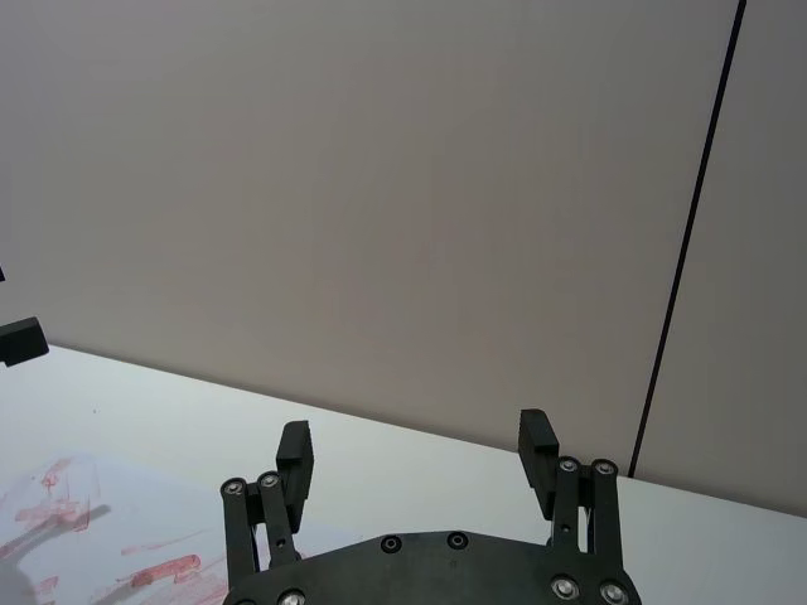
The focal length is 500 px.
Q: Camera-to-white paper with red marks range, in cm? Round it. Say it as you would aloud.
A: thirty-seven centimetres
